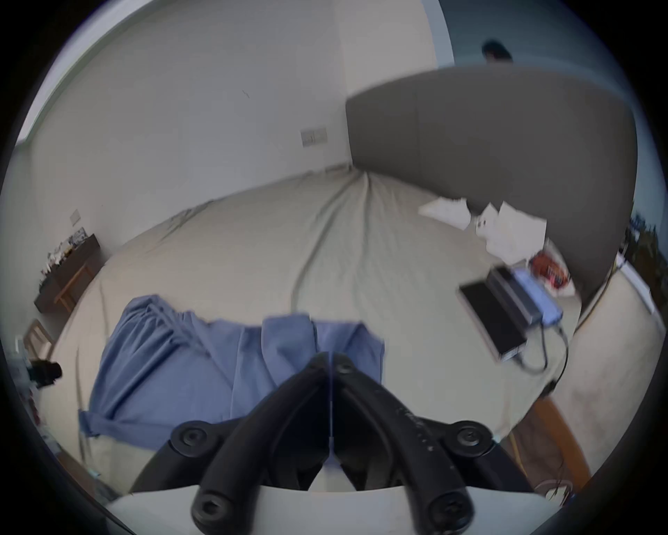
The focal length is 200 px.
A string stretched from the surface at (x=373, y=151) to the surface at (x=418, y=330) would measure 103.6 centimeters.
Seen from the camera, the surface at (x=230, y=190) lies at a depth of 116.8 centimeters.
Between the surface at (x=454, y=411) and the surface at (x=373, y=151), the one that lies farther from the camera is the surface at (x=373, y=151).
The estimated distance from the surface at (x=454, y=411) to the surface at (x=381, y=326) is 16.8 centimeters.
The distance between the camera and the surface at (x=481, y=388) comes out to 18.5 centimeters.
The direct distance between the surface at (x=411, y=372) and the surface at (x=481, y=388) works out to 10.8 centimeters.
From where the picture was taken, the surface at (x=381, y=326) is about 29.4 centimeters away.
Out of the surface at (x=411, y=372) and the surface at (x=418, y=330), the one further from the camera is the surface at (x=418, y=330).
